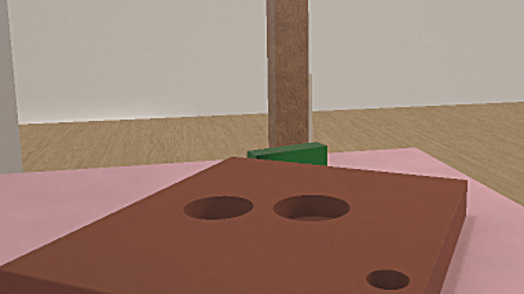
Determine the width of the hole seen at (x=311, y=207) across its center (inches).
1.7
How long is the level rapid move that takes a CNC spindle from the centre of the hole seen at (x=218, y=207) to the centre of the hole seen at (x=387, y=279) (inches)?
4.8
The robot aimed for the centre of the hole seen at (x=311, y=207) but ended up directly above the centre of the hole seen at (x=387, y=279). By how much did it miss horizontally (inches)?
3.7
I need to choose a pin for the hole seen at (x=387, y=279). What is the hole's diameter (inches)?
0.7
